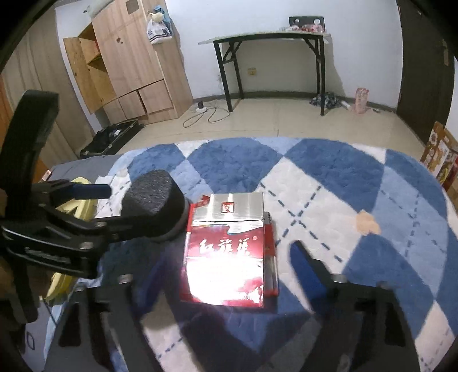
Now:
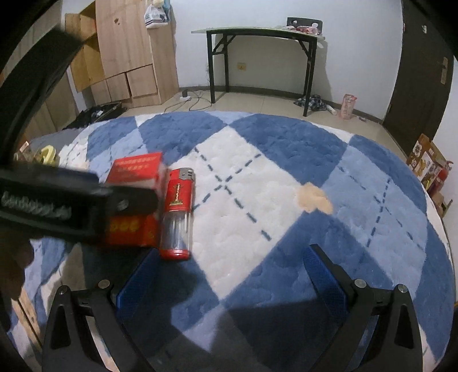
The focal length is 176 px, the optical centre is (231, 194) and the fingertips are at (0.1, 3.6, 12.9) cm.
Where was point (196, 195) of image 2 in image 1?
[276, 230]
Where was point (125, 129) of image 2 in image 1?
[171, 160]
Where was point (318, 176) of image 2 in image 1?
[368, 203]
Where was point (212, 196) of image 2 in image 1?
[290, 231]
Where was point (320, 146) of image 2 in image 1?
[365, 172]
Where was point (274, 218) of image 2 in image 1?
[342, 244]
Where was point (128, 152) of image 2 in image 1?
[187, 188]
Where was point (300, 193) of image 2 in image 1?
[357, 220]
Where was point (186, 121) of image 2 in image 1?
[240, 152]
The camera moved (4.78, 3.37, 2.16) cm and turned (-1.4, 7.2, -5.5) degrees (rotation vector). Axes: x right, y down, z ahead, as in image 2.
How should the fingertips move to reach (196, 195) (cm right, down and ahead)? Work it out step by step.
In image 1: (276, 230)
Lens distortion: small
With the camera's turn undone = (276, 230) rotated by (1.4, -7.2, 5.5) degrees = (250, 228)
Parallax in x = 250 - 196 = 54 px
Pixels from centre = 250 - 231 = 19 px
Depth = (focal length * move right - pixels from centre * move ahead) / parallax = (176 * 4.78 - 19 * 2.16) / 54 = (841.28 - 41.04) / 54 = 800.24 / 54 = 14.8 cm
Right of the camera = (x - centre x) * depth / focal length = (196 - 231) * 14.8 / 176 = -2.9 cm
Down from the camera = (y - centre y) * depth / focal length = (195 - 194) * 14.8 / 176 = 0.1 cm
Offset = (right, down, depth) - fingertips = (-2.9, 0.1, 14.8) - (0.1, 3.6, 12.9) = (-3.0, -3.5, 1.9) cm
Between the fingers? no
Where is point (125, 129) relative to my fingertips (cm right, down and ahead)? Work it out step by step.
In image 1: (171, 160)
Lens distortion: too large to triangulate
Depth by eye ~ 23.4 cm
Right of the camera ~ -17.2 cm
Down from the camera ~ -10.6 cm
Offset = (right, down, depth) - fingertips = (-17.2, -10.6, 23.4) - (0.1, 3.6, 12.9) = (-17.3, -14.2, 10.5) cm
Between the fingers? no
